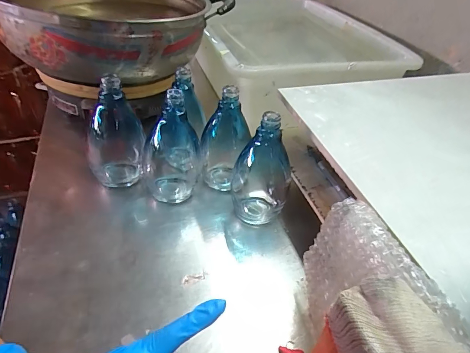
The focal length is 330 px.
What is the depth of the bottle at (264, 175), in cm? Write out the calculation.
Edges: (277, 112), (251, 225)
Actual span ≈ 14.9 cm
Span in pixels = sqrt((277 - 251)^2 + (225 - 112)^2) = 116 px
Distance from the camera = focal length * actual span / span in pixels = 330 * 14.9 / 116 = 42.4 cm
